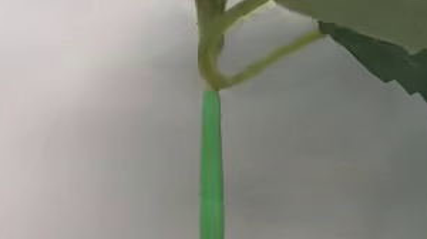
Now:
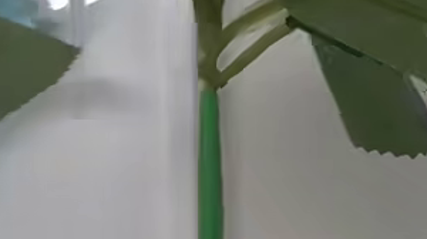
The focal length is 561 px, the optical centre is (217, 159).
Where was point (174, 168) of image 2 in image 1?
out of view
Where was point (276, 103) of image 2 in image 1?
out of view
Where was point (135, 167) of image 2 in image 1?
out of view
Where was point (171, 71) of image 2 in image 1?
out of view
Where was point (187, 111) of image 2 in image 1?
out of view
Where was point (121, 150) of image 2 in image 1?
out of view
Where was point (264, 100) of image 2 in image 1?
out of view
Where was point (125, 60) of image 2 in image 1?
out of view
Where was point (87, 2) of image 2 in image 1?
out of view
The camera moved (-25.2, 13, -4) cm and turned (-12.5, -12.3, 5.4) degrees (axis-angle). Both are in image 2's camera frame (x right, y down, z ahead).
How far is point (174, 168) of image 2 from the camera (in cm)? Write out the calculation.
Same point in image 1: out of view, so can't triangulate
Depth by eye ≈ 30.3 cm
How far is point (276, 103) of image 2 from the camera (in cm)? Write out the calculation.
Same point in image 1: out of view, so can't triangulate
Depth by eye ≈ 29.9 cm
